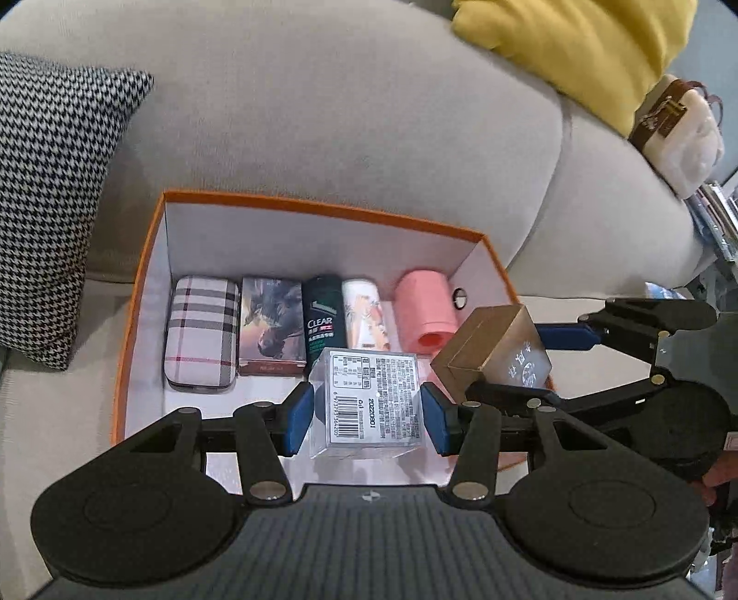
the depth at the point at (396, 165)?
314 millimetres
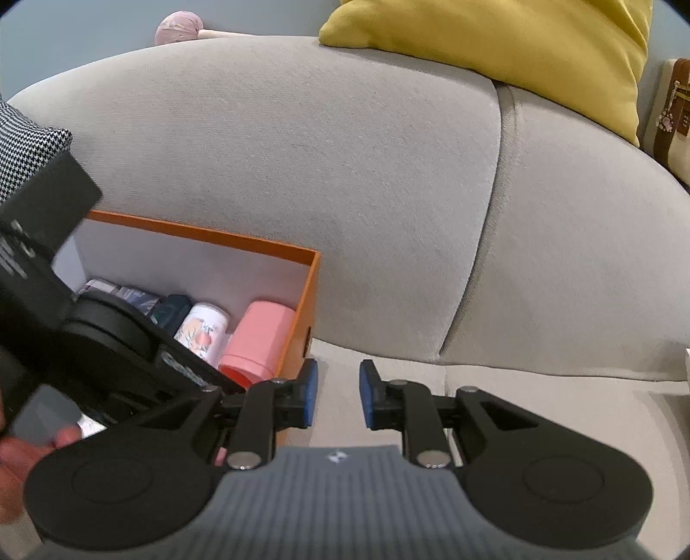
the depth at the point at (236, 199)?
279 millimetres
